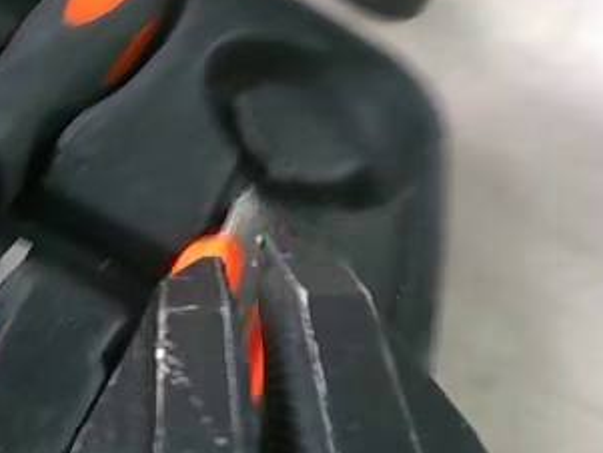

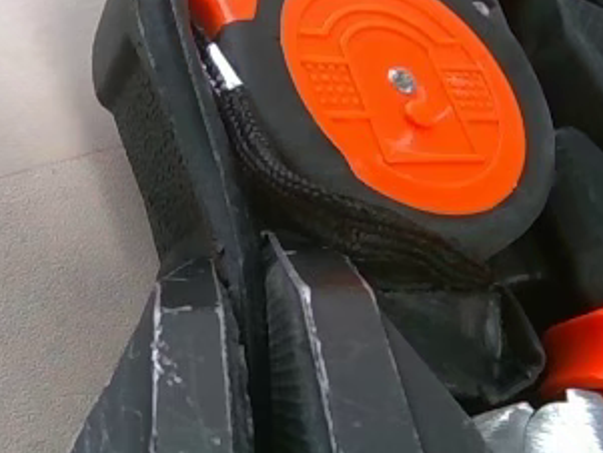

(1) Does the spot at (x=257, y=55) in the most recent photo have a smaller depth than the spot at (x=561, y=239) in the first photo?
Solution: yes
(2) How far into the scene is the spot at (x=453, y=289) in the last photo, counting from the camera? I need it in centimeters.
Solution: 9.8 cm
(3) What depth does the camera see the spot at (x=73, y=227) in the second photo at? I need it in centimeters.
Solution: 10.7 cm
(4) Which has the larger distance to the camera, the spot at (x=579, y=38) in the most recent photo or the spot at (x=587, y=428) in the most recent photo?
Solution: the spot at (x=579, y=38) in the most recent photo
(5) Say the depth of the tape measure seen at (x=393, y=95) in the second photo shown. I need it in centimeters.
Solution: 9.8 cm
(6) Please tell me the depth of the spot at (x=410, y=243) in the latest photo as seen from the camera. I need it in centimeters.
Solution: 9.1 cm
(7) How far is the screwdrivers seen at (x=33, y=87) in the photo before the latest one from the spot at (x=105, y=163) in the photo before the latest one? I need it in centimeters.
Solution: 2.3 cm
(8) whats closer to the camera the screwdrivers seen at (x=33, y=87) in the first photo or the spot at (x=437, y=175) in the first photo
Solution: the screwdrivers seen at (x=33, y=87) in the first photo
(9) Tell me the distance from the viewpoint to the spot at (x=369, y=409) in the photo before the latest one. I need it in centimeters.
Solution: 6.3 cm
